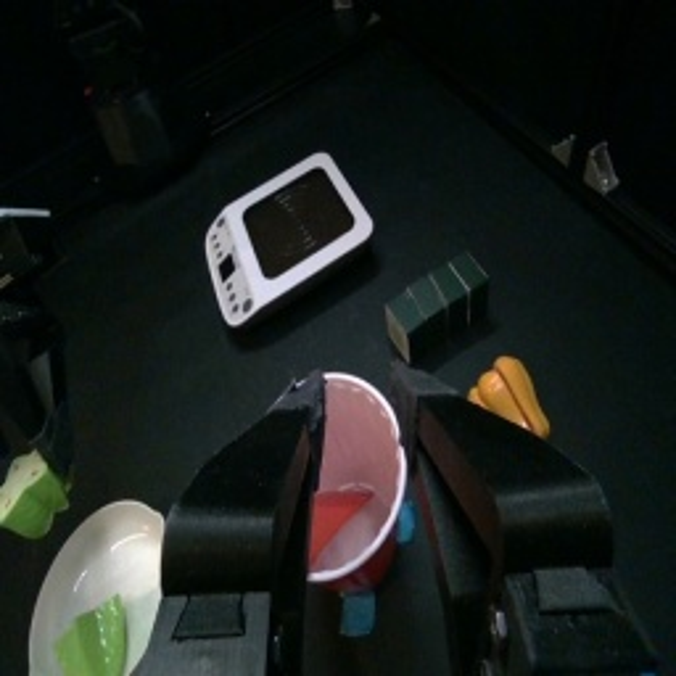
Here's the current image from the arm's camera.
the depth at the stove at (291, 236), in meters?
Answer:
Approximately 0.508 meters.
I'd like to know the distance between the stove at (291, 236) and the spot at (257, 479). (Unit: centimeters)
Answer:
Approximately 44.2 centimeters.
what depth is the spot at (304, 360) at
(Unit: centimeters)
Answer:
Approximately 44.8 centimeters.
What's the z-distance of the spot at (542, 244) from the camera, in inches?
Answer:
Approximately 18.1 inches.
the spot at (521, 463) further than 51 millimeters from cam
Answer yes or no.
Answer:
Yes.
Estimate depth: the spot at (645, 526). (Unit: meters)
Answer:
Approximately 0.305 meters.
